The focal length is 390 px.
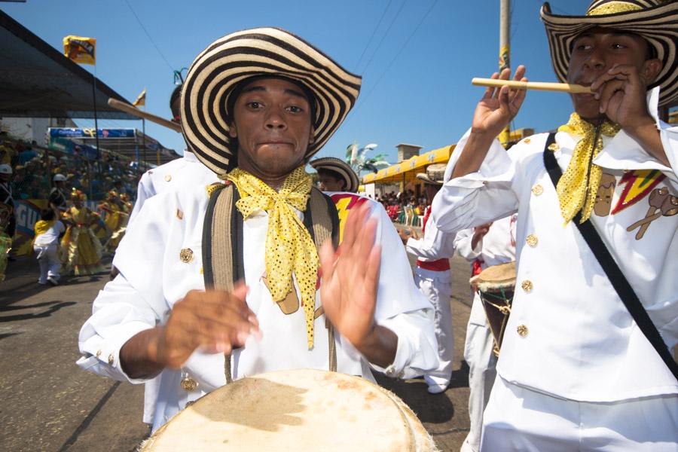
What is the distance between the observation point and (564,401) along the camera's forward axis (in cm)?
146

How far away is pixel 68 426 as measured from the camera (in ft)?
9.69

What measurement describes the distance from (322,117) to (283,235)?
663mm

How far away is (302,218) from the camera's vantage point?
1.45m

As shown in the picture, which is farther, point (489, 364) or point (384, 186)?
point (384, 186)

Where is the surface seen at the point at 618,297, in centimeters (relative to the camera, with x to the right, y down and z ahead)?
(104, 26, 143)

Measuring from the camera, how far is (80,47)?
14961 mm

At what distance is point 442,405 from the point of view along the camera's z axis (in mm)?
3311

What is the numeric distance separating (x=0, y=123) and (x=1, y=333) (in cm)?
1012

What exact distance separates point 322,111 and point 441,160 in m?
14.1

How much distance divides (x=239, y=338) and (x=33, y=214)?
493 inches

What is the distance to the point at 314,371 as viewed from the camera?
1132mm

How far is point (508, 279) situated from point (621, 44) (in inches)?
45.1

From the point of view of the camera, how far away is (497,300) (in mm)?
1988

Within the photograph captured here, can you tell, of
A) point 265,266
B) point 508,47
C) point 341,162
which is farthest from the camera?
point 508,47

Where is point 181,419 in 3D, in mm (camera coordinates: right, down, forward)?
(-399, 490, 974)

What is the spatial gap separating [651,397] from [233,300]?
4.95 feet

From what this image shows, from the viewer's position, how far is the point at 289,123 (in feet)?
4.55

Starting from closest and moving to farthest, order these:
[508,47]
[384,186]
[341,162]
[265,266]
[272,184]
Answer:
[265,266], [272,184], [341,162], [508,47], [384,186]

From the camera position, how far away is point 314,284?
1.28 meters

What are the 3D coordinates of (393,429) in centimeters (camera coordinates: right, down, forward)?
(13, 48, 91)

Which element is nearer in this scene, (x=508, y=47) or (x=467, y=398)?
(x=467, y=398)

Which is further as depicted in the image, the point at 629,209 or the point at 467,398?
the point at 467,398
